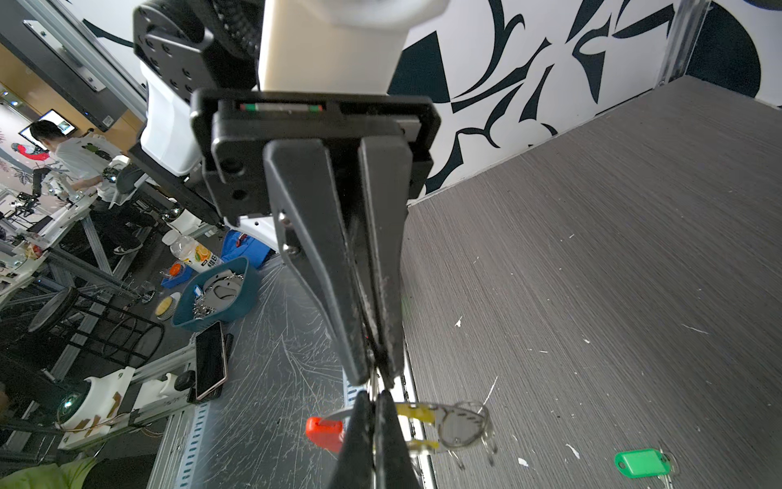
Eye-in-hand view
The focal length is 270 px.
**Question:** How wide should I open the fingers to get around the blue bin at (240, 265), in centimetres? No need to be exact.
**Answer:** 26 centimetres or so.

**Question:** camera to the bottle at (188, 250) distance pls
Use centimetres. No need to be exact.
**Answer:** Somewhere near 77 centimetres.

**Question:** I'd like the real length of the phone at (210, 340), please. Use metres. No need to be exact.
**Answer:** It measures roughly 0.16 metres.

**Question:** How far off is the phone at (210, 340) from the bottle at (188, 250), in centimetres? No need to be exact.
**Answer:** The distance is about 25 centimetres.

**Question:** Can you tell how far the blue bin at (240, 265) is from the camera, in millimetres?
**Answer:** 777 millimetres.

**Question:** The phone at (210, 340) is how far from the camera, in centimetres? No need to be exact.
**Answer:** I'd say 68 centimetres.

